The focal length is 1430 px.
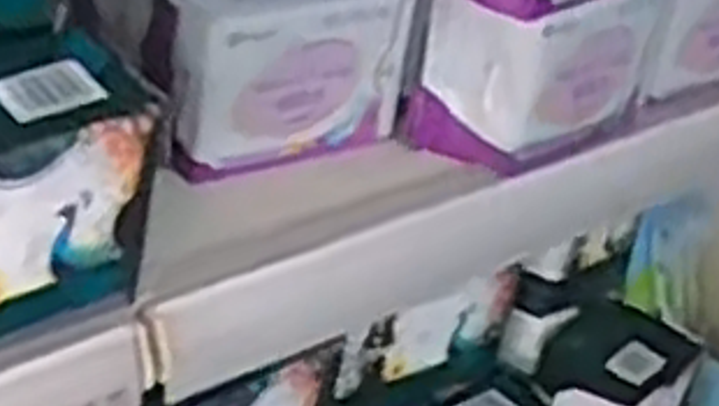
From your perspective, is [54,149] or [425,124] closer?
[54,149]

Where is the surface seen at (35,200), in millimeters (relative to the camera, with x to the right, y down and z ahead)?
(-105, -1, 459)

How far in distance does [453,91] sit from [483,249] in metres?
0.084

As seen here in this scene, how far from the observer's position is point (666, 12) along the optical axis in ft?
2.227

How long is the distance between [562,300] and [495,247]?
0.482ft

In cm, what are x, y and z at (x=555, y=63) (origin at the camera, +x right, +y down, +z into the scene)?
(8.5, -6.1, 64.0)

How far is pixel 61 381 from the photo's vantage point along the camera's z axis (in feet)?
1.675

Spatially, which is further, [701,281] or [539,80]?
[701,281]

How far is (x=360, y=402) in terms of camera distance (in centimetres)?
74.9

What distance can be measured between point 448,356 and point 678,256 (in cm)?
24.1

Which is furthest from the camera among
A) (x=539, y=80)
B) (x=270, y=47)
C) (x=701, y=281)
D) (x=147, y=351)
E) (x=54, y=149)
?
(x=701, y=281)

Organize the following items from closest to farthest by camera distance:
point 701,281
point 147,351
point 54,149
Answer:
point 54,149 → point 147,351 → point 701,281

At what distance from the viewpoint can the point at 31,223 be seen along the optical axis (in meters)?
0.463

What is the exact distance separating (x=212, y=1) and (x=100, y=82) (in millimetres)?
112

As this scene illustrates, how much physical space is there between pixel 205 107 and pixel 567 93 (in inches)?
6.64

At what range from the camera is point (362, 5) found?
24.06 inches

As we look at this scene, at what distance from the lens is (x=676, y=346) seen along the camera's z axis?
0.829m

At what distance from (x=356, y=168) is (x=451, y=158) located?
4.4 centimetres

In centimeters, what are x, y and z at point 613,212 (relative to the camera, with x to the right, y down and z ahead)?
(12.8, 0.5, 74.2)

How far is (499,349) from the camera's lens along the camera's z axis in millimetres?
836

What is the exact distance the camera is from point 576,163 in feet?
2.224

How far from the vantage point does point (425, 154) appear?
25.82 inches

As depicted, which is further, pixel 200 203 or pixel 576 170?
pixel 576 170
